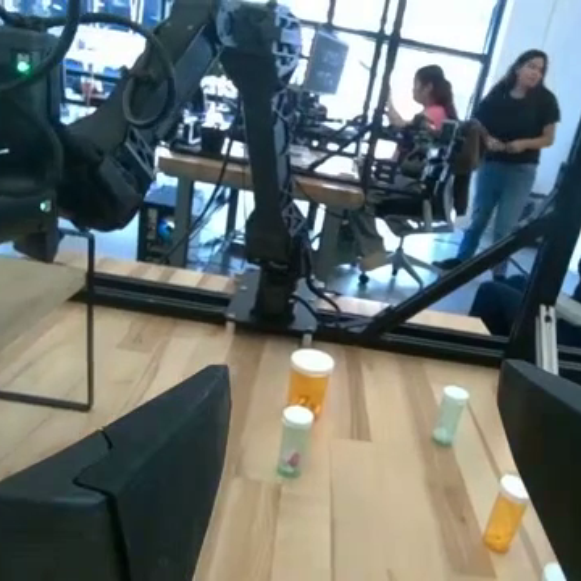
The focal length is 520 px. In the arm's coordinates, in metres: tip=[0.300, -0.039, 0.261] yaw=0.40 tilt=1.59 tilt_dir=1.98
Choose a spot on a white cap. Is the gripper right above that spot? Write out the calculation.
White cap: pixel (309, 360)
Spot straight below the gripper: below the image
Offset right in the image: about 0.014 m
Offset up in the image: about 0.396 m
Image right, in the arm's axes = (cos(yaw), sin(yaw)) = (cos(0.40), sin(0.40)) = (0.921, 0.389)
Image up, in the arm's axes = (-sin(yaw), cos(yaw)) = (-0.389, 0.921)
Move = offset right * image right + offset up * image up = 0.014 * (0.921, 0.389) + 0.396 * (-0.389, 0.921) = (-0.141, 0.370) m
Goal = tip + move = (0.300, -0.039) + (-0.141, 0.370) = (0.159, 0.331) m
Distance to move = sqrt((-0.141)^2 + 0.370^2) = 0.396 m
Lined up (within 0.02 m)? 0.396 >= 0.02, so no
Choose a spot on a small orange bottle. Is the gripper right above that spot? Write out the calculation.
Small orange bottle: pixel (514, 501)
Spot straight below the gripper: below the image
Offset right in the image: about 0.190 m
Offset up in the image: about 0.247 m
Image right, in the arm's axes = (cos(yaw), sin(yaw)) = (cos(0.40), sin(0.40)) = (0.921, 0.389)
Image up, in the arm's axes = (-sin(yaw), cos(yaw)) = (-0.389, 0.921)
Move = offset right * image right + offset up * image up = 0.190 * (0.921, 0.389) + 0.247 * (-0.389, 0.921) = (0.079, 0.301) m
Goal = tip + move = (0.300, -0.039) + (0.079, 0.301) = (0.379, 0.262) m
Distance to move = sqrt(0.079^2 + 0.301^2) = 0.311 m
Lined up (within 0.02 m)? 0.311 >= 0.02, so no
